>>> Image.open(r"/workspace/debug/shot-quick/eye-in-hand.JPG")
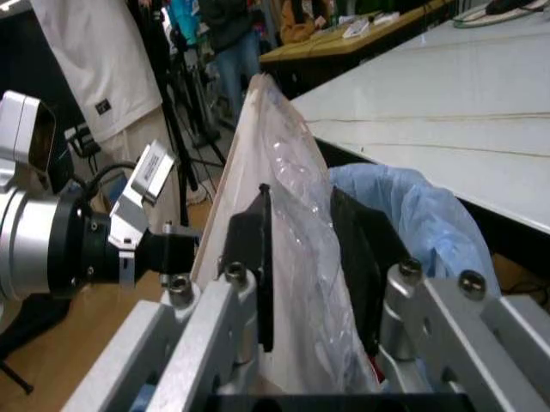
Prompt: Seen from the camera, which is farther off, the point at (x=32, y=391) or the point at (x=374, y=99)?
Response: The point at (x=32, y=391)

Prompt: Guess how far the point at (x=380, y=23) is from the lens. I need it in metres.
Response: 1.46 metres

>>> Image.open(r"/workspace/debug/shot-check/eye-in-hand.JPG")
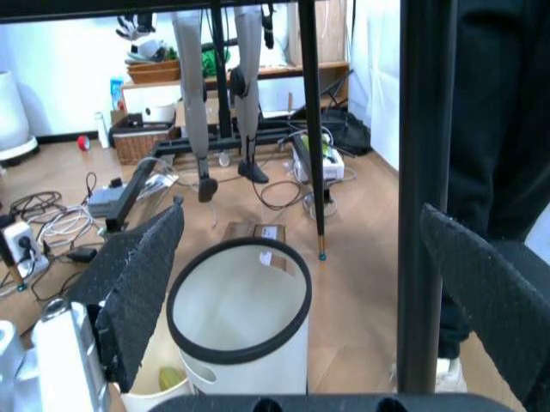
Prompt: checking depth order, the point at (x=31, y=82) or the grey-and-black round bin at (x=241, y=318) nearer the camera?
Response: The grey-and-black round bin at (x=241, y=318)

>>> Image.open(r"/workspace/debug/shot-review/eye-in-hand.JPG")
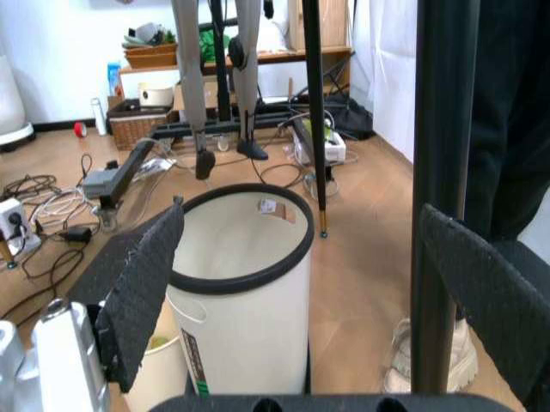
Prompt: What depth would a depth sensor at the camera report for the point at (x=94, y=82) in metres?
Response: 2.37 metres

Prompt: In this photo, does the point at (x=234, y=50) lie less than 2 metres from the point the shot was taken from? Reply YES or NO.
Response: YES

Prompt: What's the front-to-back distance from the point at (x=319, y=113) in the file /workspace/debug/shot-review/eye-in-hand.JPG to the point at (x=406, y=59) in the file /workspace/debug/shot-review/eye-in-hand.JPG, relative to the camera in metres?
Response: 0.51 metres

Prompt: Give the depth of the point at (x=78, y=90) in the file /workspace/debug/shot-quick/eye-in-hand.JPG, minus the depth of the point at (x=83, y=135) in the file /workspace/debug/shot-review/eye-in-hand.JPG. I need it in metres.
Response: -1.42 metres

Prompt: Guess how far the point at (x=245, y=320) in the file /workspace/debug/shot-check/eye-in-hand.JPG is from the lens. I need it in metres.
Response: 0.58 metres

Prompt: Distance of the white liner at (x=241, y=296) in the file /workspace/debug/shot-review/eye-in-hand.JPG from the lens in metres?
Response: 0.31 metres

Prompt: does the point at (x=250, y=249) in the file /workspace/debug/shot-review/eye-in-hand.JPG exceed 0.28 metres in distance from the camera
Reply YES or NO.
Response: YES

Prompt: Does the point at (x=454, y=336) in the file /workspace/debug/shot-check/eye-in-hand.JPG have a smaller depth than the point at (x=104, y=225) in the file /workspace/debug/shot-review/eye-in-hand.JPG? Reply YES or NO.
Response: YES

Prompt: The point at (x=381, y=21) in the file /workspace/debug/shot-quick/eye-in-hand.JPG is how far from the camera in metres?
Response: 1.46 metres

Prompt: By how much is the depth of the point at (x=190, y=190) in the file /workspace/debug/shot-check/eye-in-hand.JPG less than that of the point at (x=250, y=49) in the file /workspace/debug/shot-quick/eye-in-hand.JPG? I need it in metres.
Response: 0.64 metres

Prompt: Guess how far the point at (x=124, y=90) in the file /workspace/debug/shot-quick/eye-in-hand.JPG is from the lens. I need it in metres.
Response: 0.92 metres

